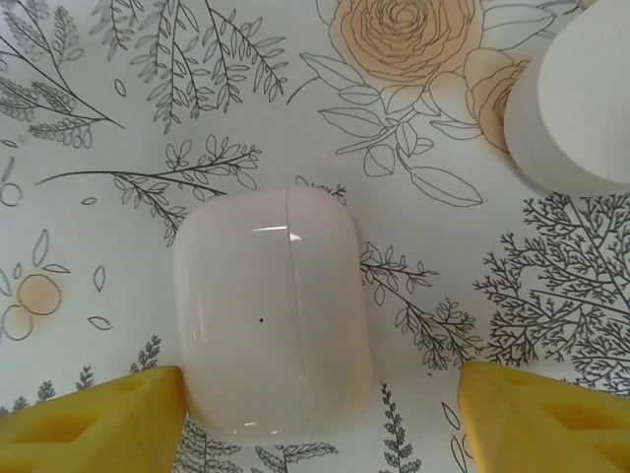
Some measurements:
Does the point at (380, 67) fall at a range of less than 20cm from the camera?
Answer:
yes
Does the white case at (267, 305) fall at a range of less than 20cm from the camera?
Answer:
yes
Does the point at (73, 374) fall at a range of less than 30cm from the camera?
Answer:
yes
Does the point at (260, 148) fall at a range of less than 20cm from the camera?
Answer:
yes
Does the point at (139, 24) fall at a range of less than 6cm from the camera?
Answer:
no
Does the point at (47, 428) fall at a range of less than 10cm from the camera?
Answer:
yes
